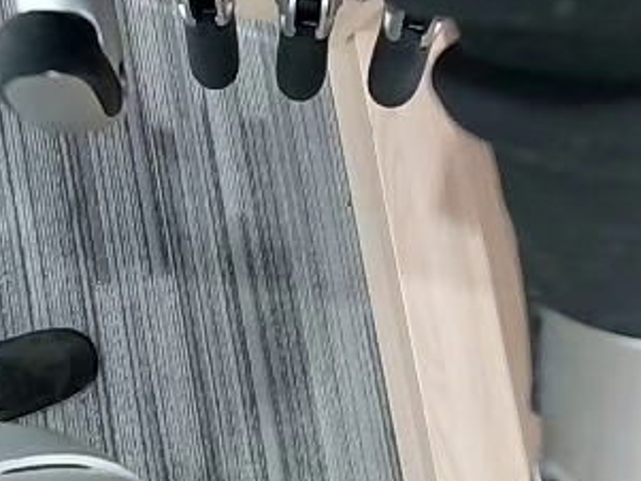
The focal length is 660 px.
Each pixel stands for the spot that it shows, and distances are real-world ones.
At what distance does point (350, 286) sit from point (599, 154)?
2.154ft

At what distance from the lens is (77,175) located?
0.598m

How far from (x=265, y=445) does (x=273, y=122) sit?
1.069 feet

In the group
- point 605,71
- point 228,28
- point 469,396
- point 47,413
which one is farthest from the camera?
point 469,396

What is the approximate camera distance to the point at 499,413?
0.677 metres

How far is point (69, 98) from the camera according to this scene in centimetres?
11.0

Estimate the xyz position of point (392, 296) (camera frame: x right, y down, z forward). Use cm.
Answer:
(7.0, 5.5, 66.6)

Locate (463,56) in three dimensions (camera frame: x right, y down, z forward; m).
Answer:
(0.014, -0.018, 0.067)

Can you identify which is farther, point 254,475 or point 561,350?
point 254,475

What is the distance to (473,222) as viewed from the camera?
2.280 feet

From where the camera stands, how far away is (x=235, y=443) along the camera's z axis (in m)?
0.635

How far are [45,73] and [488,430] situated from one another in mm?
639

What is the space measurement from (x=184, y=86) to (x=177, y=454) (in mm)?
354

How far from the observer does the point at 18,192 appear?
0.574m

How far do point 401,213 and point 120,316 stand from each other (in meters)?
0.286

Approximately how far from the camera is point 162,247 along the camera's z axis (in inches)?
24.65

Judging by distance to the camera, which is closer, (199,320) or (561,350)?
(561,350)

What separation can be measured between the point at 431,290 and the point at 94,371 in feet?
1.074

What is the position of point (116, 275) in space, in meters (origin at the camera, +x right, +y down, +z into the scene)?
(-0.188, 0.032, 0.603)

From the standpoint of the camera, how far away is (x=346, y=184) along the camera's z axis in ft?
2.370

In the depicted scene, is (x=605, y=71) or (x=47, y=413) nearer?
(x=605, y=71)

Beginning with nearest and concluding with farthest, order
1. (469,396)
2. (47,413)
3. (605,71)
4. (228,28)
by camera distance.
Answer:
1. (605,71)
2. (228,28)
3. (47,413)
4. (469,396)

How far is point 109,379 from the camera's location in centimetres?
59.0
